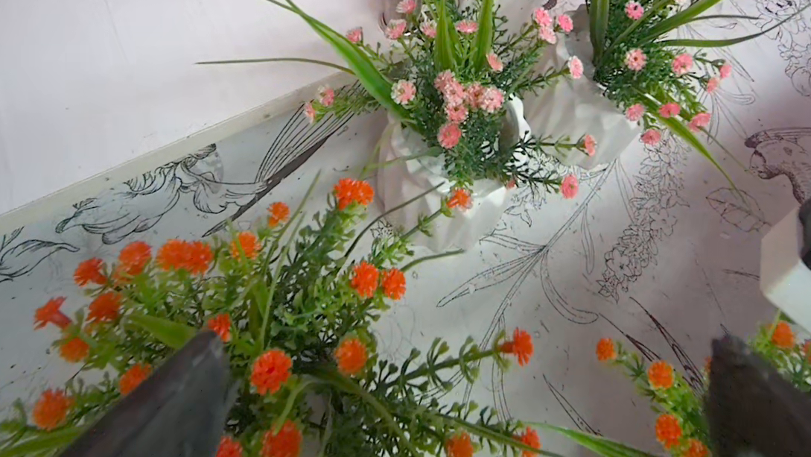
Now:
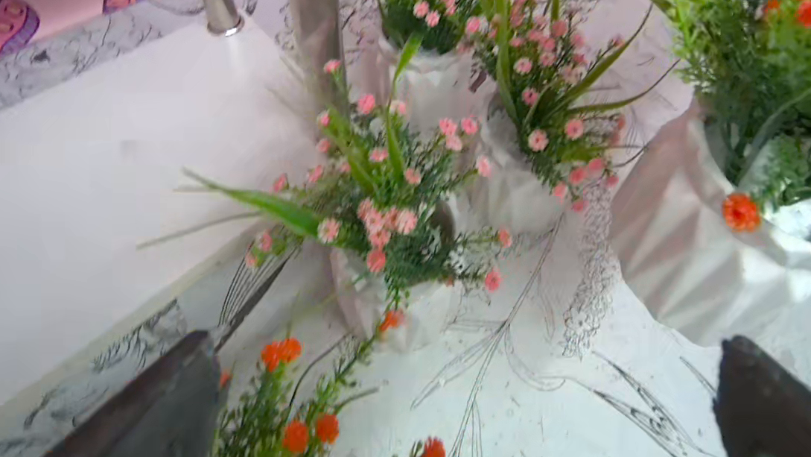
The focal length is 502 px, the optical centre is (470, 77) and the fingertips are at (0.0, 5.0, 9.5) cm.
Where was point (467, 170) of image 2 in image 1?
[557, 68]
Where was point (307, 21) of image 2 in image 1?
out of view
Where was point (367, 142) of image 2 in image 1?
[453, 14]
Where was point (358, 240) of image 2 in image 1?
[428, 114]
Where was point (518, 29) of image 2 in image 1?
out of view
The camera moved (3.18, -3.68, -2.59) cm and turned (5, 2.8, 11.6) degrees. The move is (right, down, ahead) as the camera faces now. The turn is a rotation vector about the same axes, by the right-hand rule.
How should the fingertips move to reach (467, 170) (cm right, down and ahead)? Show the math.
Same point in image 1: (557, 68)
Lens distortion: small, but non-square pixels can throw off triangulation
Depth ≈ 27.5 cm
Right of the camera ≈ -0.2 cm
Down from the camera ≈ 4.8 cm
From the fingertips = (right, down, depth) − fingertips = (-0.2, 4.8, 27.5) − (0.0, 5.0, 9.5) = (-0.2, -0.2, 18.0) cm
Between the fingers? no
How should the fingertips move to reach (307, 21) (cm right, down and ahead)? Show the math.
Same point in image 1: out of view, so can't triangulate
Depth ≈ 29.3 cm
Right of the camera ≈ -9.5 cm
Down from the camera ≈ -3.0 cm
From the fingertips = (right, down, depth) − fingertips = (-9.5, -3.0, 29.3) − (0.0, 5.0, 9.5) = (-9.5, -8.0, 19.8) cm
Between the fingers? no
